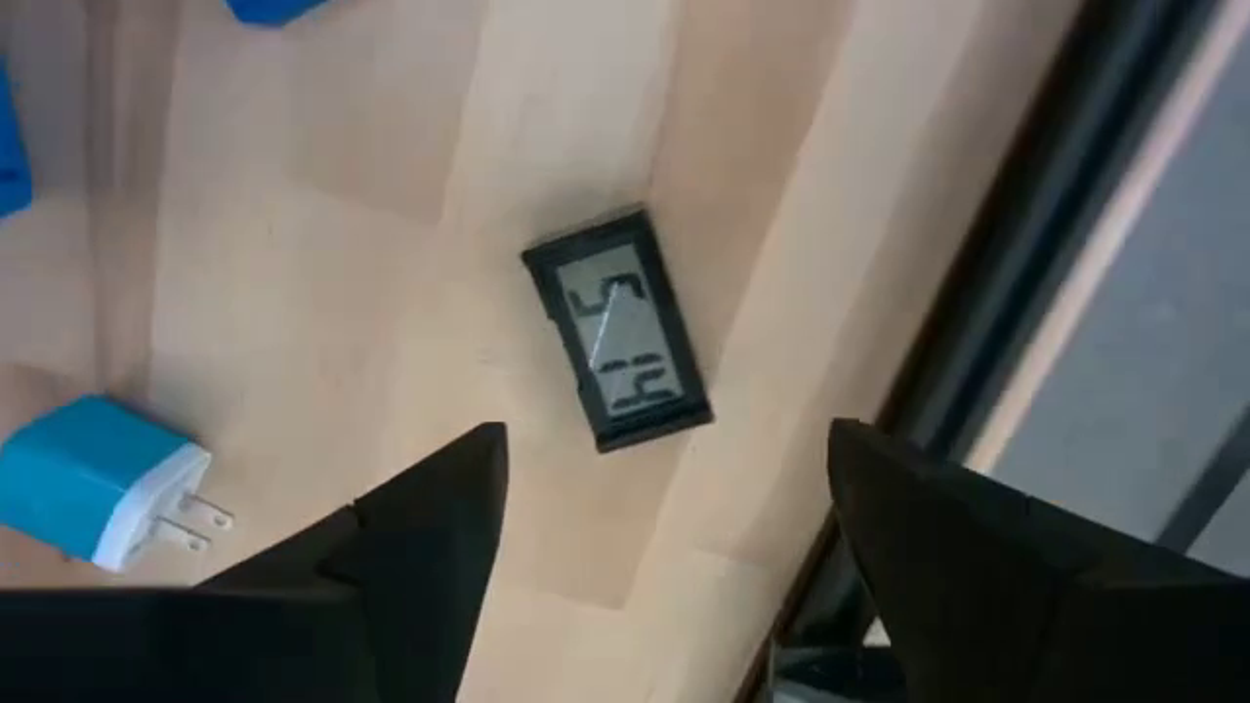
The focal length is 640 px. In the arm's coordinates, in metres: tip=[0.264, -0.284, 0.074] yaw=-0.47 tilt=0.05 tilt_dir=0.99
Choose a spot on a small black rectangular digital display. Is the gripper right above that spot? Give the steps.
Small black rectangular digital display: pixel (620, 330)
Going straight down, the gripper lands at: (658, 334)
Error right in the image ≈ -0.010 m
Error up in the image ≈ 0.000 m
Image right, in the arm's axes = (cos(yaw), sin(yaw)) = (cos(-0.47), sin(-0.47)) = (0.892, -0.453)
Image up, in the arm's axes = (-sin(yaw), cos(yaw)) = (0.453, 0.892)
Move = error right · image right + error up · image up = -0.010 · (0.892, -0.453) + 0.000 · (0.453, 0.892) = (-0.009, 0.005) m
Target = tip + move = (0.264, -0.284) + (-0.009, 0.005) = (0.255, -0.279) m
Distance to move = √((-0.009)² + 0.005²) = 0.010 m
Lined up (within 0.02 m)? 0.010 < 0.02, so yes
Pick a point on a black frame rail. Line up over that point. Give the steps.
Black frame rail: pixel (1016, 276)
Going straight down, the gripper lands at: (658, 334)
Error right in the image ≈ 0.097 m
Error up in the image ≈ 0.016 m
Image right, in the arm's axes = (cos(yaw), sin(yaw)) = (cos(-0.47), sin(-0.47)) = (0.892, -0.453)
Image up, in the arm's axes = (-sin(yaw), cos(yaw)) = (0.453, 0.892)
Move = error right · image right + error up · image up = 0.097 · (0.892, -0.453) + 0.016 · (0.453, 0.892) = (0.094, -0.030) m
Target = tip + move = (0.264, -0.284) + (0.094, -0.030) = (0.358, -0.314) m
Distance to move = √(0.094² + (-0.030)²) = 0.099 m
Already lined up (within 0.02 m)? 0.099 ≥ 0.02, so no
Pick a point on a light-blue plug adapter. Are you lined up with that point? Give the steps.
Light-blue plug adapter: pixel (96, 479)
Going straight down, the gripper lands at: (658, 334)
Error right in the image ≈ -0.154 m
Error up in the image ≈ -0.038 m
Image right, in the arm's axes = (cos(yaw), sin(yaw)) = (cos(-0.47), sin(-0.47)) = (0.892, -0.453)
Image up, in the arm's axes = (-sin(yaw), cos(yaw)) = (0.453, 0.892)
Move = error right · image right + error up · image up = -0.154 · (0.892, -0.453) + (-0.038) · (0.453, 0.892) = (-0.155, 0.036) m
Target = tip + move = (0.264, -0.284) + (-0.155, 0.036) = (0.109, -0.248) m
Distance to move = √((-0.155)² + 0.036²) = 0.159 m
Lined up (within 0.02 m)? 0.159 ≥ 0.02, so no
